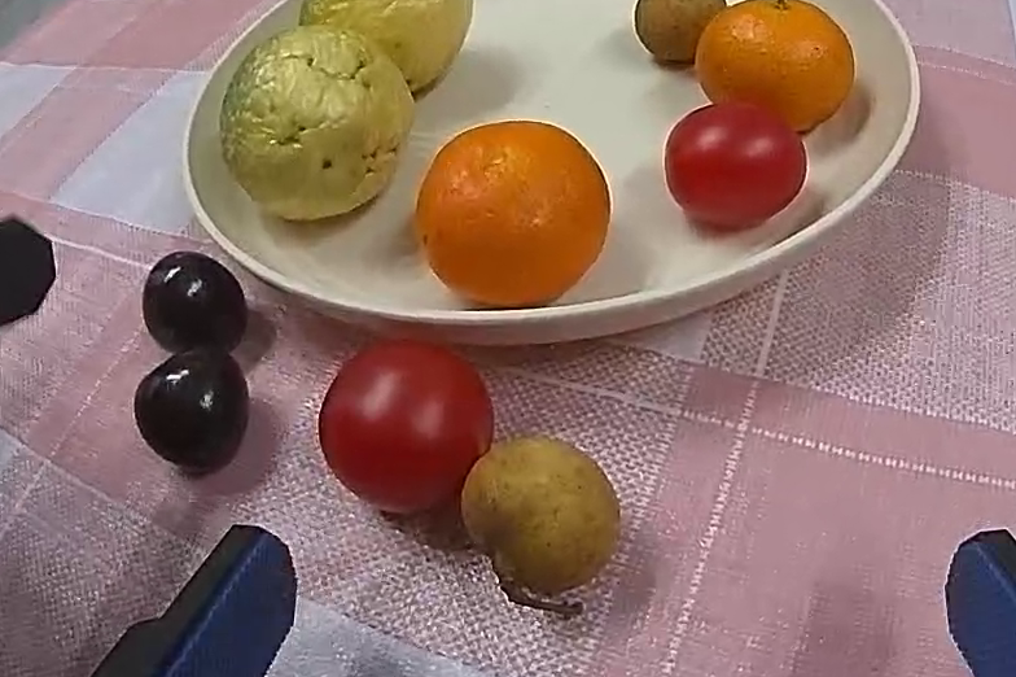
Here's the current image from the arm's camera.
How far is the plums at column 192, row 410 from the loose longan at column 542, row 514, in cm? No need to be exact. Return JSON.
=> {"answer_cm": 7}
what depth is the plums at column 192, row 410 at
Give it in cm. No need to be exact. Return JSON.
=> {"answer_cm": 14}
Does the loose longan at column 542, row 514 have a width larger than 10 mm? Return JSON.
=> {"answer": true}
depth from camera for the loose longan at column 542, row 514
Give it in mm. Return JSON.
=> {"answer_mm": 118}
